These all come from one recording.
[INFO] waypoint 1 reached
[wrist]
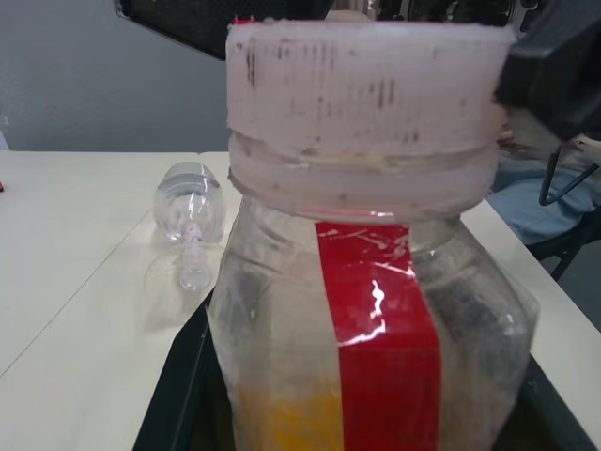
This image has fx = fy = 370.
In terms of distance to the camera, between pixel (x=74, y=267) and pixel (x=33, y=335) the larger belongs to pixel (x=74, y=267).
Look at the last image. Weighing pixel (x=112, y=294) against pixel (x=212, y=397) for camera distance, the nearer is pixel (x=212, y=397).
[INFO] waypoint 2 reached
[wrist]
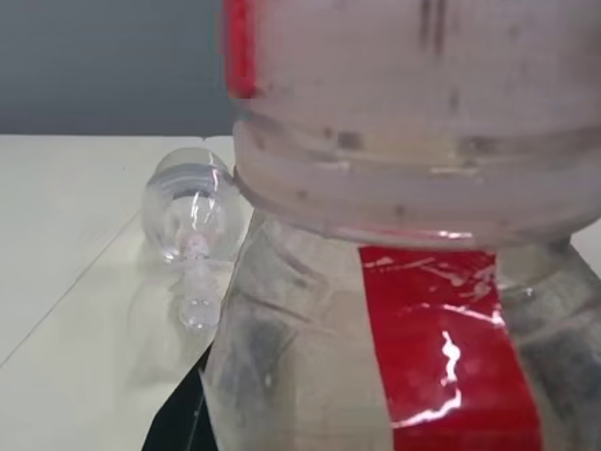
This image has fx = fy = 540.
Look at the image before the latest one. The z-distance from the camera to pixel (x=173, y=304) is 298 mm.
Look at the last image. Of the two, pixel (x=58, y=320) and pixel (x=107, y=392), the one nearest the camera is pixel (x=107, y=392).
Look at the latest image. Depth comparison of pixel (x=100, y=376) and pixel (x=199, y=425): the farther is pixel (x=100, y=376).
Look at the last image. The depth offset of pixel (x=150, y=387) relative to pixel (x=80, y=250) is -132 mm.
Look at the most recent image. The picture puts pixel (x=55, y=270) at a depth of 389 mm.
